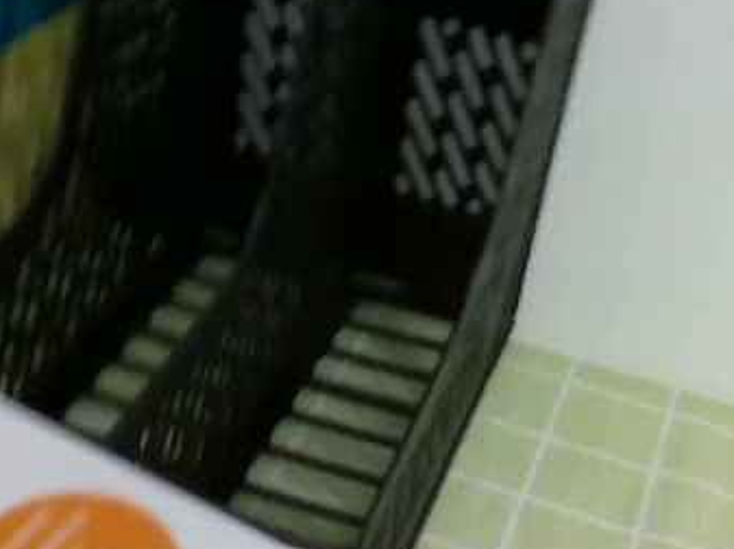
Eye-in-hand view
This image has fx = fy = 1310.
Q: Distance from camera: which is greater, the spot at column 177, row 543 or the spot at column 571, row 197?
A: the spot at column 571, row 197
Q: How far are the spot at column 306, row 419 and the spot at column 571, row 197 from each other? [millimetres]
A: 148 mm
Q: What's the camera's distance to the spot at column 129, row 338? [millimetres]
A: 573 mm
